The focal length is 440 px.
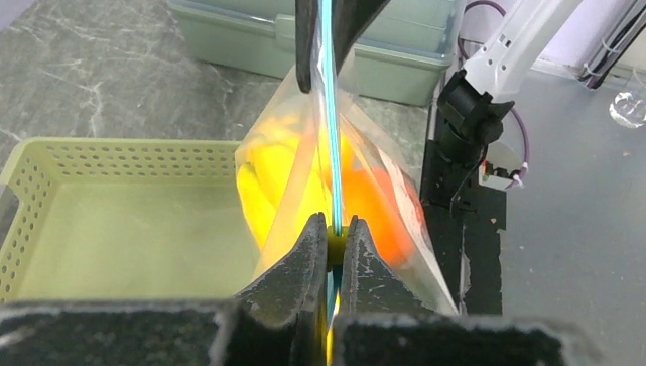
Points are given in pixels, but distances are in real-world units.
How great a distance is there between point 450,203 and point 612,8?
466 mm

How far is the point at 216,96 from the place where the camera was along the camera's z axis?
69.3 cm

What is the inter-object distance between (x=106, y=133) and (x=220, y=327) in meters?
0.677

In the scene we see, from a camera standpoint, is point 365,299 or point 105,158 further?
point 105,158

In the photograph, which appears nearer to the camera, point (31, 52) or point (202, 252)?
point (202, 252)

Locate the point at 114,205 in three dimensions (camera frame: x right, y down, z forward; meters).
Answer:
(-0.262, 0.028, 0.573)

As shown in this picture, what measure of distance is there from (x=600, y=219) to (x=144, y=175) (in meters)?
0.639

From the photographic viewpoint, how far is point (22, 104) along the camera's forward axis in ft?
2.157

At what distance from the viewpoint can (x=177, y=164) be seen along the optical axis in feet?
1.846

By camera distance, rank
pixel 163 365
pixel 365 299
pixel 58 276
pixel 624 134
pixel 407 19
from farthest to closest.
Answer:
1. pixel 624 134
2. pixel 407 19
3. pixel 58 276
4. pixel 365 299
5. pixel 163 365

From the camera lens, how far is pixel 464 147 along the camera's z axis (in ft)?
1.909

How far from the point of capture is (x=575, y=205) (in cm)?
61.6

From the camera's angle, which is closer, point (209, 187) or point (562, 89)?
point (209, 187)

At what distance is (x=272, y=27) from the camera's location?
62.4 cm

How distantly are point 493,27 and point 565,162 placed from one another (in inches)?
11.66

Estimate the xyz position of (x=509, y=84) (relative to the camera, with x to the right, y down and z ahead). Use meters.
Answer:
(0.222, -0.117, 0.496)

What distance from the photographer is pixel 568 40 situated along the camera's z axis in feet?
2.489

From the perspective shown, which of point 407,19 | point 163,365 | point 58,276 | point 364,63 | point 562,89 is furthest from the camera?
point 562,89

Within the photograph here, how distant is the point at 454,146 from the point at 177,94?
42.5 cm

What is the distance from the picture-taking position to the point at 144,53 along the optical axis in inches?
28.90

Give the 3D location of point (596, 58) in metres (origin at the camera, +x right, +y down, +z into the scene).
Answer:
(0.498, -0.226, 0.744)

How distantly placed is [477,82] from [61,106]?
0.584m

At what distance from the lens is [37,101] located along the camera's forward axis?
2.173 ft
